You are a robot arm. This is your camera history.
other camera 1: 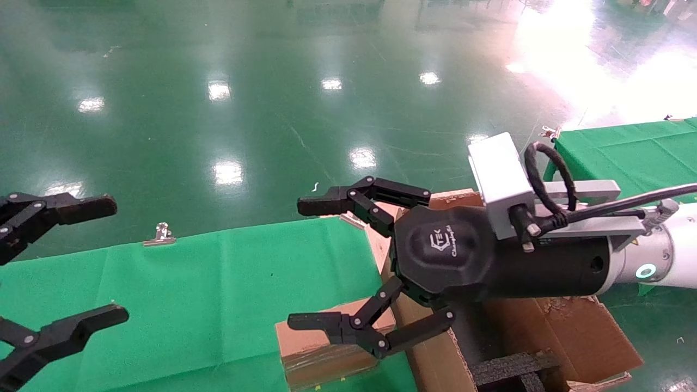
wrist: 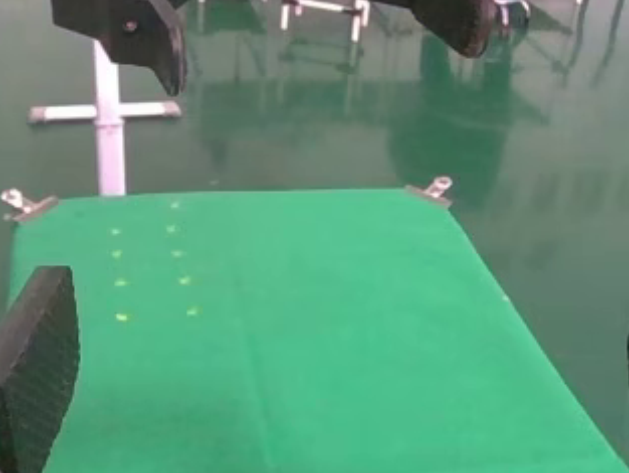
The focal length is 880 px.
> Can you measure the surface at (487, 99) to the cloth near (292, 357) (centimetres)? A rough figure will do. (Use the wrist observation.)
about 237 cm
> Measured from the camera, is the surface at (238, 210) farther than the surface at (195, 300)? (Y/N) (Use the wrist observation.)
Y
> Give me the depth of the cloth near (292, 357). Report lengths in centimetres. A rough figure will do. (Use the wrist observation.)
about 99 cm
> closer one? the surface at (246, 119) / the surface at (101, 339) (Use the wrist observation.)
the surface at (101, 339)
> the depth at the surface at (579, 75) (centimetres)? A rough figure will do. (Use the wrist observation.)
about 338 cm
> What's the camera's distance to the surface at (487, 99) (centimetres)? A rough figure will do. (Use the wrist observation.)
about 318 cm
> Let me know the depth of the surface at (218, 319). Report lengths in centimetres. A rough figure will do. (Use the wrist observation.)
about 105 cm
